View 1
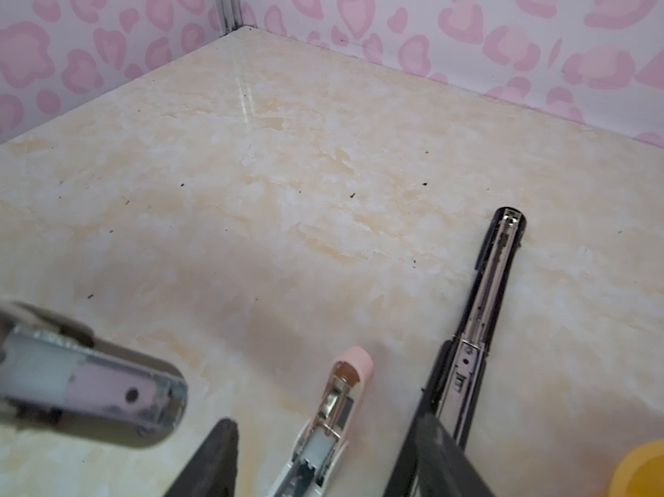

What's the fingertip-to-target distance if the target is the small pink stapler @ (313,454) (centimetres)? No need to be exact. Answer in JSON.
{"estimate_cm": 14}
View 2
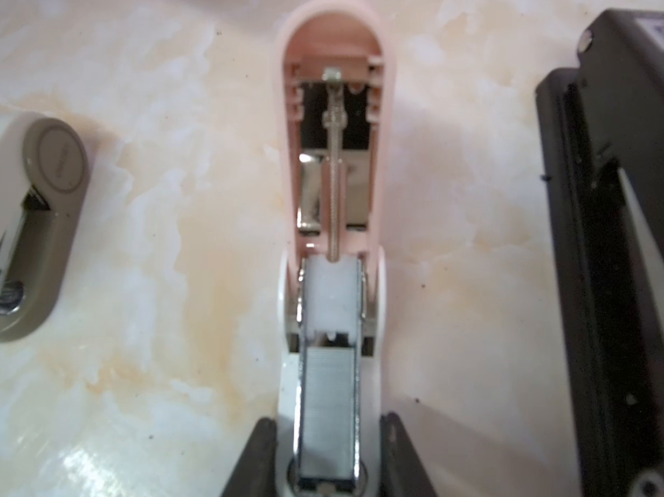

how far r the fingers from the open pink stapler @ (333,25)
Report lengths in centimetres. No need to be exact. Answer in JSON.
{"estimate_cm": 9}
